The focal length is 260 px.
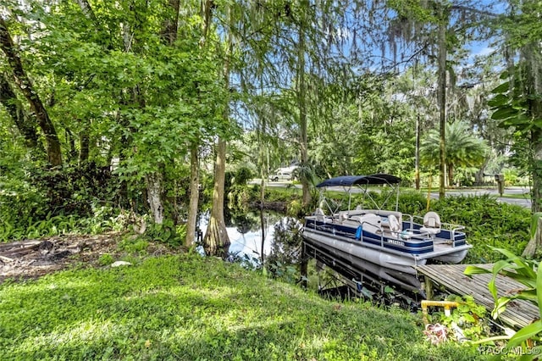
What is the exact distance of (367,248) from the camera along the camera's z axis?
6.35 m

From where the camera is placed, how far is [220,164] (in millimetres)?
7531

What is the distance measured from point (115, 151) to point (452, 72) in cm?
921

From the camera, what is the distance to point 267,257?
25.0ft

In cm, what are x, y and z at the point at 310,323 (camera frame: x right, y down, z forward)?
(38, 139, 251)

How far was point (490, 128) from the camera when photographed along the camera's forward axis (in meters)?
13.8

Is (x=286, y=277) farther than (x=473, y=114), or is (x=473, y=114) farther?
(x=473, y=114)

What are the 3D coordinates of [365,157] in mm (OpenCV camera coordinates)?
(6841, -1687, 18672)

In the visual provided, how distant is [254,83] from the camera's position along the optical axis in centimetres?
676

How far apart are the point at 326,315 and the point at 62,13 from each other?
6.31 m

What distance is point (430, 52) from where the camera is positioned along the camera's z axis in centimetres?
739

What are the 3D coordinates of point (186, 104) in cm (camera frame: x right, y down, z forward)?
(-142, -127, 433)

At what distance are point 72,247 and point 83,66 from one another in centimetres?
308

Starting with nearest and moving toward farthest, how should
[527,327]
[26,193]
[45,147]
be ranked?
1. [527,327]
2. [26,193]
3. [45,147]

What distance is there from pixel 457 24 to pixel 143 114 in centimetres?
745

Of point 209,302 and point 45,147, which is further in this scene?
point 45,147

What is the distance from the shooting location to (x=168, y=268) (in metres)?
4.00

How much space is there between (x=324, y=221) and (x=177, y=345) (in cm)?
648

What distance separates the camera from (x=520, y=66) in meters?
4.38

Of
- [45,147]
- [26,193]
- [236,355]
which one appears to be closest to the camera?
[236,355]

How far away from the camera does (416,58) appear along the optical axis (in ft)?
25.2

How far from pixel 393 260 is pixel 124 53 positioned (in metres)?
6.35
